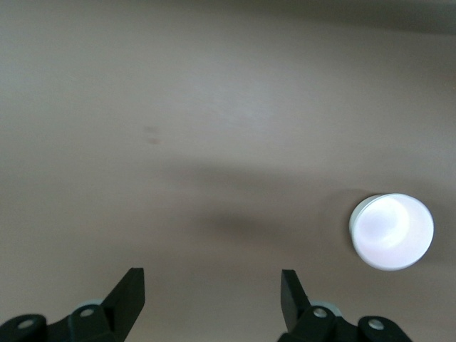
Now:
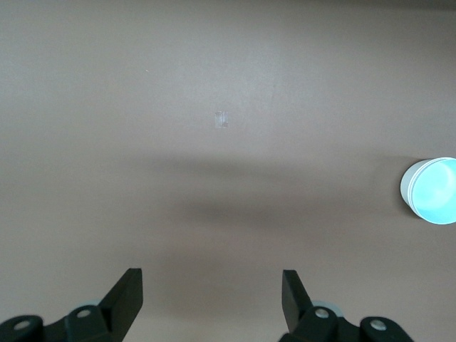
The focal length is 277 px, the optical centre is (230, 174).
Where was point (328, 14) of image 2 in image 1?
[270, 29]
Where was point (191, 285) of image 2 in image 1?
hidden
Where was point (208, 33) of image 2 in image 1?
[138, 42]
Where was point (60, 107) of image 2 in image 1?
out of view
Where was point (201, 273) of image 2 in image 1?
hidden
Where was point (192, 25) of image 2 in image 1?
[121, 33]
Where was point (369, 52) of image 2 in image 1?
[315, 73]
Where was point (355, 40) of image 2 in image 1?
[299, 60]
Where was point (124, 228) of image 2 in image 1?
[42, 249]
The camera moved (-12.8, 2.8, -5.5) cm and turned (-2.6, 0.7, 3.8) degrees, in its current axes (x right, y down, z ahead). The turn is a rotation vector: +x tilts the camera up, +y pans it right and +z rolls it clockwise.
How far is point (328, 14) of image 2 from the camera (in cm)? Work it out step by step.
Match in image 1: (270, 29)
Lens distortion: small
With the camera's turn undone = (270, 29) rotated by (2.6, -0.7, -3.8) degrees = (257, 11)
Disparity in x = 257 − 328 = -71 px
Pixels from centre = 257 − 230 = 27 px
Depth = (focal length × move right − pixels from centre × move ahead) ÷ disparity = (277 × (-12.8) − 27 × (-5.5)) ÷ (-71) = (-3545.6 − (-148.5)) ÷ (-71) = -3397.1 ÷ (-71) = 47.8 cm
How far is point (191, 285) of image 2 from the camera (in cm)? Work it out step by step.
Match in image 1: hidden, so can't triangulate
Depth by eye ≈ 58.7 cm
